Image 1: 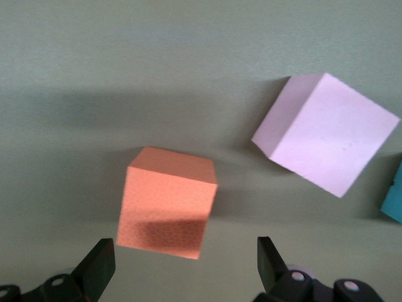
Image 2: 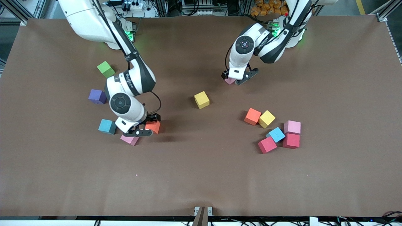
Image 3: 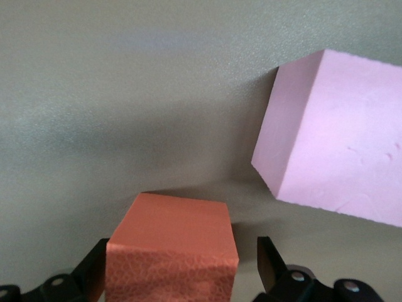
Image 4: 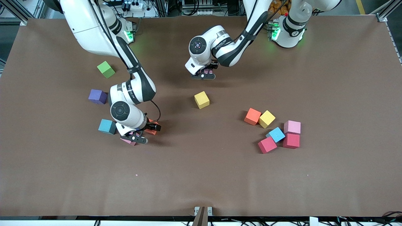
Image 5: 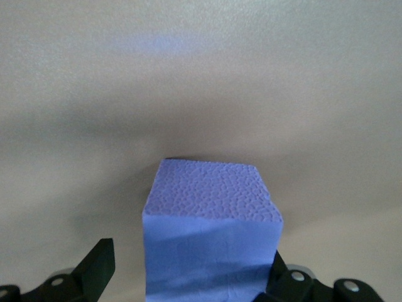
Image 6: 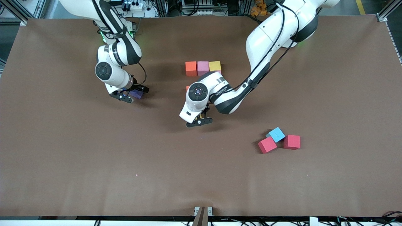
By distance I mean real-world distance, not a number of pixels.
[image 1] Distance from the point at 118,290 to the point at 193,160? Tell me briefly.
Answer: roughly 16.8 cm
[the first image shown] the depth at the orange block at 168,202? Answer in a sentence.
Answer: The camera is 15.7 cm from the orange block at 168,202.
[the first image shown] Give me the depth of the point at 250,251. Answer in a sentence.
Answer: Its depth is about 24.5 cm.
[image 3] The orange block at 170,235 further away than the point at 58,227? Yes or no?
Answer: No
